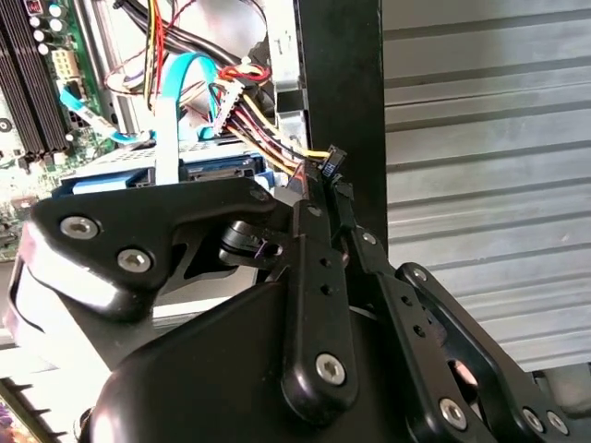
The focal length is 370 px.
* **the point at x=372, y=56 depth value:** 6 in.
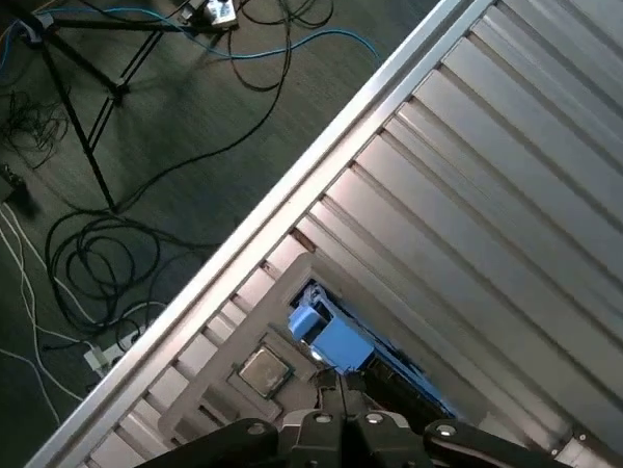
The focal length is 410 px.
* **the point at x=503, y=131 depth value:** 15 in.
